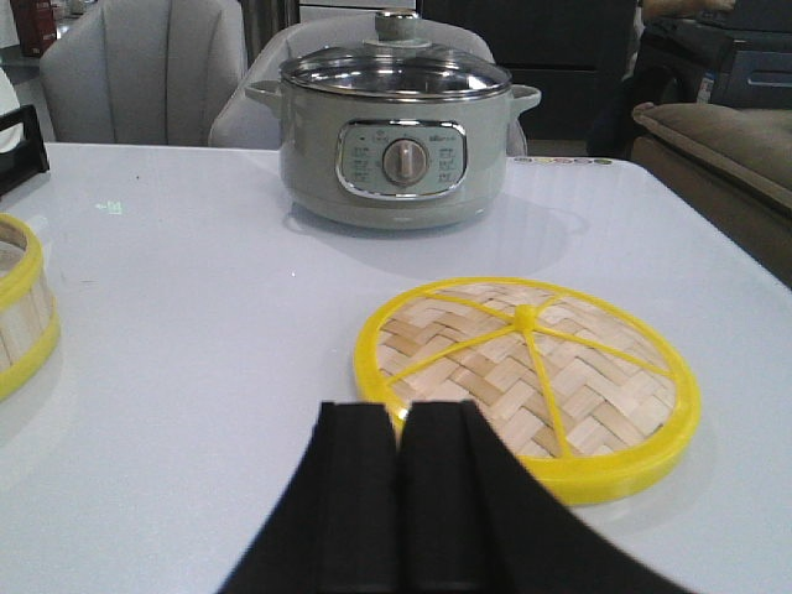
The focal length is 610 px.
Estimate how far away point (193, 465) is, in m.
0.34
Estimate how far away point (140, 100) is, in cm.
148.5
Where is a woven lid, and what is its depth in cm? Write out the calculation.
Pixel: (582, 389)
Edge pixels: (380, 309), (683, 446)
Size in the image = √((683 - 380)² + (446 - 309)²) = 333 px
True size ≈ 21.4 cm
Distance = focal length × true size / size in the image = 610 × 21.4 / 333 = 39.2 cm
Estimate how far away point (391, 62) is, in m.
0.61
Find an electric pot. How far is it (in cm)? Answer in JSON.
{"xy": [394, 118], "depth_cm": 54.3}
